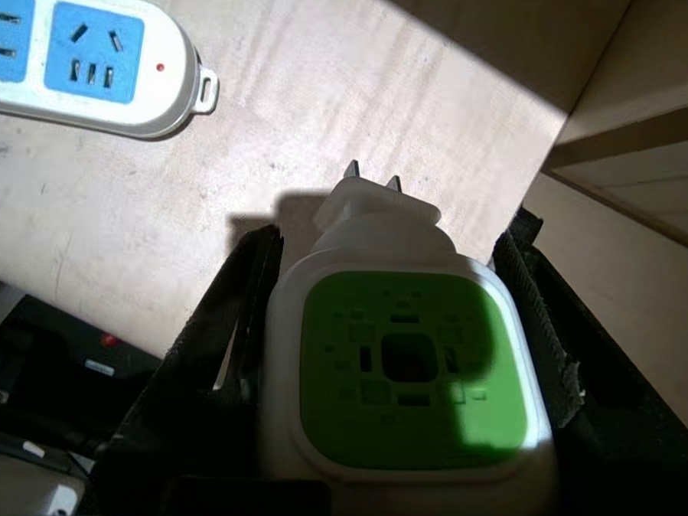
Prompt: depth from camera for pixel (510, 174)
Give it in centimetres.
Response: roughly 24.0 cm

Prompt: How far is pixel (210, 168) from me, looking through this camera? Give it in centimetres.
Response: roughly 22.7 cm

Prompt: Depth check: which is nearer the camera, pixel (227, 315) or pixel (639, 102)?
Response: pixel (227, 315)

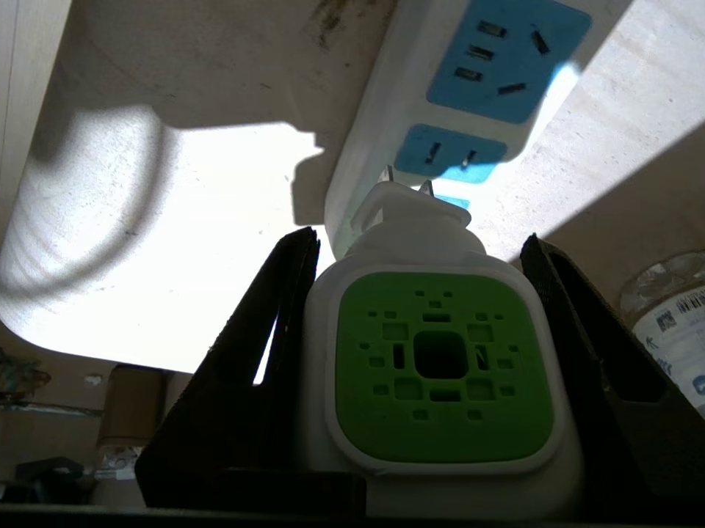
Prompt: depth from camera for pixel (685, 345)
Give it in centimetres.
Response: roughly 19.4 cm

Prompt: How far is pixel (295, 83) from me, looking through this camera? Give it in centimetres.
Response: roughly 15.7 cm

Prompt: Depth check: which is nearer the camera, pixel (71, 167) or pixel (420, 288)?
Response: pixel (420, 288)

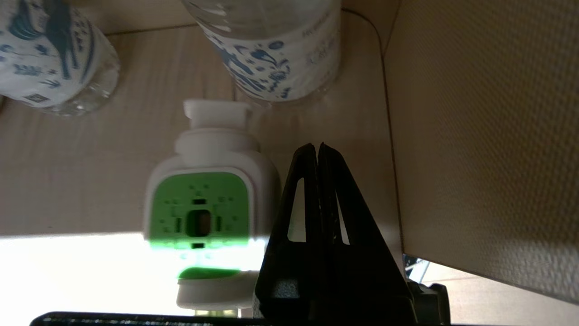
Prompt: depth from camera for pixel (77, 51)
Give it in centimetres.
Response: roughly 16.9 cm

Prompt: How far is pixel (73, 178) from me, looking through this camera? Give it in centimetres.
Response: roughly 20.1 cm

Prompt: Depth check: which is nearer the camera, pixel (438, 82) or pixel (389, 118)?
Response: pixel (438, 82)

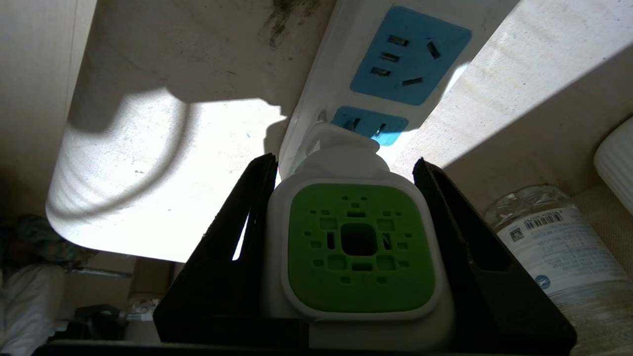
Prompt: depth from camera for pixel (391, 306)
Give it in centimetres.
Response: roughly 7.2 cm

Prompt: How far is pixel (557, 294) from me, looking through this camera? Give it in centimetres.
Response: roughly 17.6 cm

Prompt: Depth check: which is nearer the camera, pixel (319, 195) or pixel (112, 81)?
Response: pixel (319, 195)

